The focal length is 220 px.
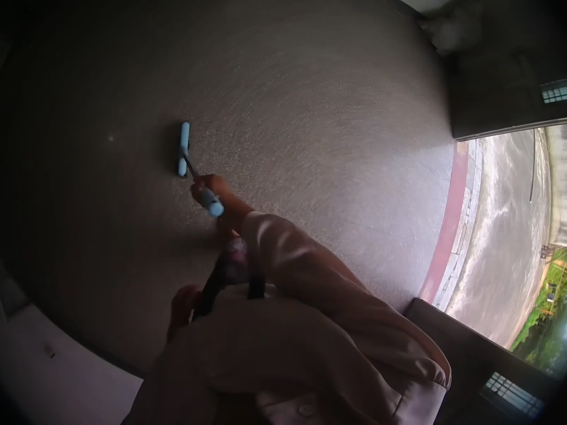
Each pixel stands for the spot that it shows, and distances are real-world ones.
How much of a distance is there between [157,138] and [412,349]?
1538 mm

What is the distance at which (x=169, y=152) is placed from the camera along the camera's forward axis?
1.177 m

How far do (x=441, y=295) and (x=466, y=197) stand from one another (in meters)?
1.055

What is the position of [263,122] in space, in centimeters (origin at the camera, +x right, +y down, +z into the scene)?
(-12.3, -55.0, 124.9)

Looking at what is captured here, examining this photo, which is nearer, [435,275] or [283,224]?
[283,224]

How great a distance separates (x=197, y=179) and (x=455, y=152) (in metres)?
2.192

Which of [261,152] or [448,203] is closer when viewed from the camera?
[261,152]

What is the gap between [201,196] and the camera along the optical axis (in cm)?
45.3

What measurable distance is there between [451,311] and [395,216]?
1.853m

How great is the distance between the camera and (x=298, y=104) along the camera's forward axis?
126.7 cm

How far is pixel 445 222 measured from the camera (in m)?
1.585

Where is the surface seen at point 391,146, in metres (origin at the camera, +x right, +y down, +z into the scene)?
(0.792, -0.474, 1.401)

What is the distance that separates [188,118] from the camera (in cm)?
118.2

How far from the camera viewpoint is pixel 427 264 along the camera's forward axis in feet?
5.209

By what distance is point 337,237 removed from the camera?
1.384 metres

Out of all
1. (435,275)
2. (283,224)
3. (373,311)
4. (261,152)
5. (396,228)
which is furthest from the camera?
(435,275)

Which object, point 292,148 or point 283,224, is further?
point 292,148

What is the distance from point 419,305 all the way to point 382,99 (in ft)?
5.689

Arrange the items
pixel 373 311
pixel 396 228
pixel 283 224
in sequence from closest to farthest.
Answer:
1. pixel 373 311
2. pixel 283 224
3. pixel 396 228

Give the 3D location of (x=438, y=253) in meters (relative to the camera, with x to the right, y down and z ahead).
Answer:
(1.424, 0.404, 1.619)

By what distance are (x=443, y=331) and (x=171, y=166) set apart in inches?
90.49

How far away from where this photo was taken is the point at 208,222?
124.1cm

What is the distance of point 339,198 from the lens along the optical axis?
135.9cm
